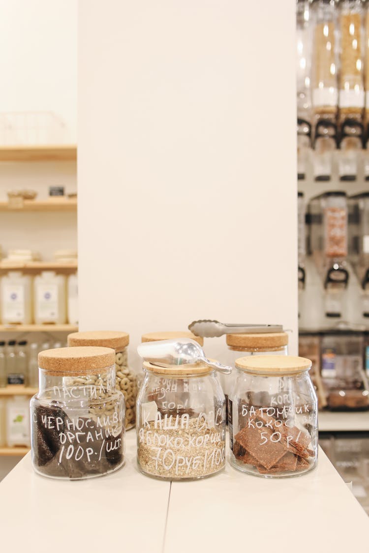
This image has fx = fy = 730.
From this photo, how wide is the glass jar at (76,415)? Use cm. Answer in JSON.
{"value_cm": 13.7}
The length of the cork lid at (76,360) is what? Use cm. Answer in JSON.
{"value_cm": 11.4}
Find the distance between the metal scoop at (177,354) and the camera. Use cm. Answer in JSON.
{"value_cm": 109.7}
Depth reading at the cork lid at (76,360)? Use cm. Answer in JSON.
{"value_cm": 108.5}
